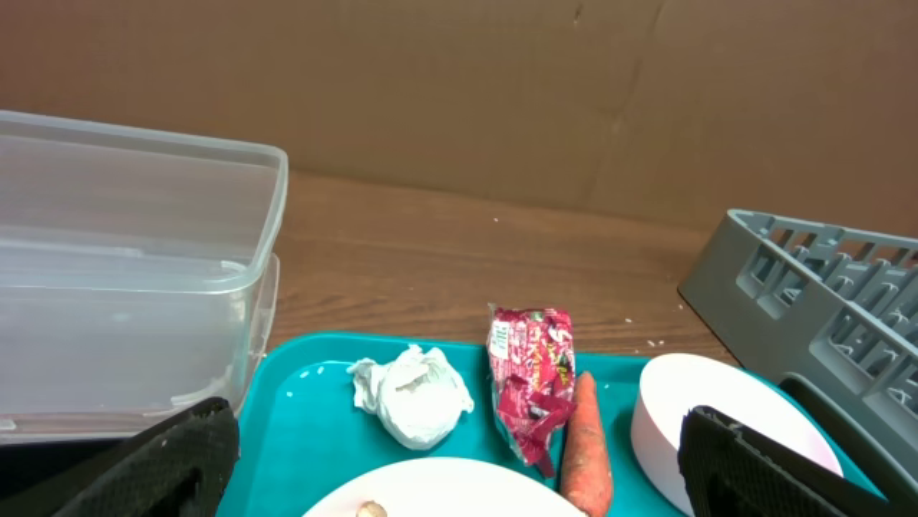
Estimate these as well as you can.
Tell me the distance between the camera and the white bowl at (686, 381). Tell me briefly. About 339 mm from the camera.
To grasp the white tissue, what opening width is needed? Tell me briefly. 55 mm or so.
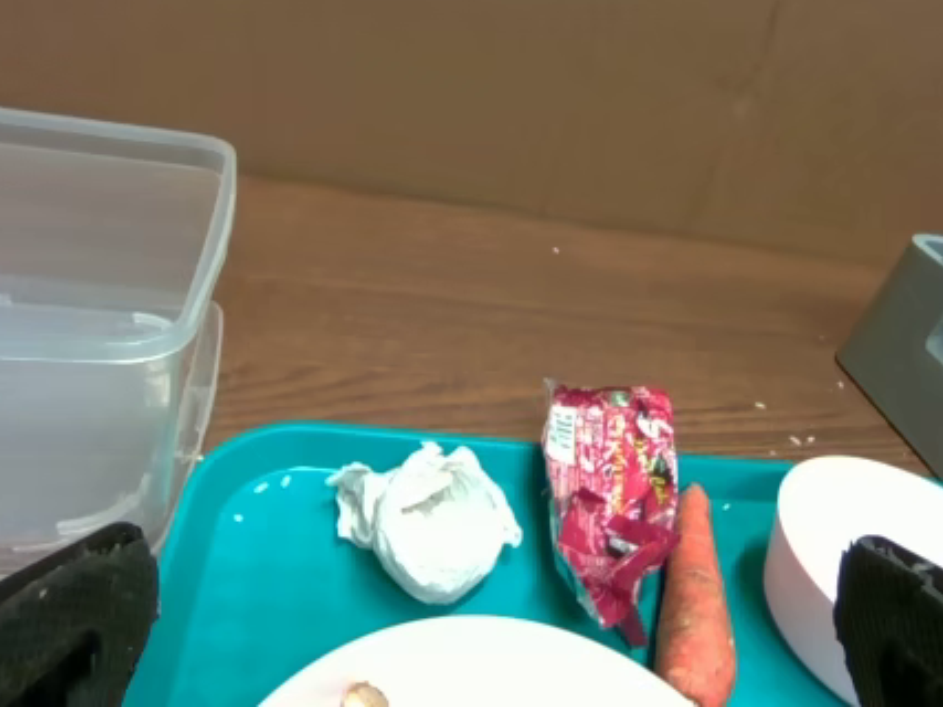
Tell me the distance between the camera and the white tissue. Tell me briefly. About 283 mm from the camera.
